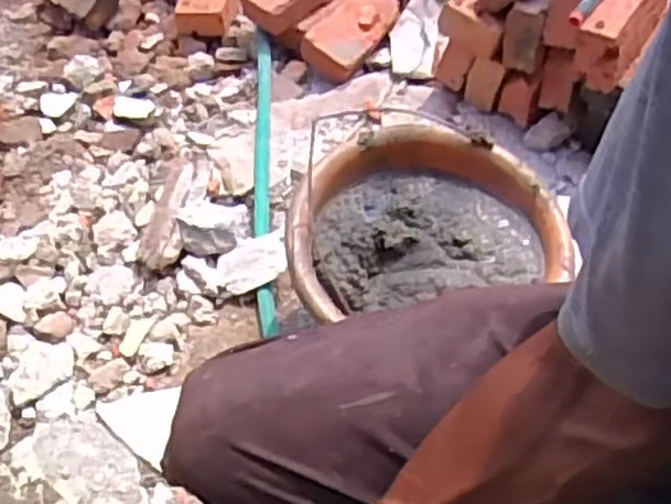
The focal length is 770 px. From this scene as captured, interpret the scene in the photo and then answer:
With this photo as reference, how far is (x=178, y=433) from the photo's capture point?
516 millimetres

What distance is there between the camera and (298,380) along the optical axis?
0.506 m

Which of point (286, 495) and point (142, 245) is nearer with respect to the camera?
point (286, 495)

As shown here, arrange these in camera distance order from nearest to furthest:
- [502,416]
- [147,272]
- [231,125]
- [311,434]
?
[502,416], [311,434], [147,272], [231,125]

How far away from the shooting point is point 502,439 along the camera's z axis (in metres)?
0.406

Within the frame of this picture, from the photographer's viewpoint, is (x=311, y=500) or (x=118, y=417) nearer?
(x=311, y=500)

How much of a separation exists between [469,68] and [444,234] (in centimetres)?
34.3

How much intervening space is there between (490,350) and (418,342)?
0.146 feet

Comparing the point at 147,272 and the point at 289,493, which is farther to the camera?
the point at 147,272

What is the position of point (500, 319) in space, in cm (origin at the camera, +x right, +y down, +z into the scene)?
(10.2, 4.3, 50.3)

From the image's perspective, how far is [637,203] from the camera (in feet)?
1.022

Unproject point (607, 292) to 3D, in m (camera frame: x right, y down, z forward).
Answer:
(0.111, 0.017, 0.336)

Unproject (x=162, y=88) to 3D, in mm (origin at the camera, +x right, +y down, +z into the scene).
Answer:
(-260, -246, 1134)

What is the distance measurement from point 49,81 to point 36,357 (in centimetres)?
49.6

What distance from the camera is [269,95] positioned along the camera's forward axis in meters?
1.056

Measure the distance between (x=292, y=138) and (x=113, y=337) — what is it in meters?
0.359

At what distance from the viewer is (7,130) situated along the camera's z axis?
107.1cm

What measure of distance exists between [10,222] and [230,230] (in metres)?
0.314

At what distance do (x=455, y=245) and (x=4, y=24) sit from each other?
0.917 meters

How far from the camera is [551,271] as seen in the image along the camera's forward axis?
0.735 m

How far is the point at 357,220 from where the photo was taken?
0.767 m

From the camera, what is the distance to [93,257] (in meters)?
0.926

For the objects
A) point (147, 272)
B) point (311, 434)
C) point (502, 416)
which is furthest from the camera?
point (147, 272)
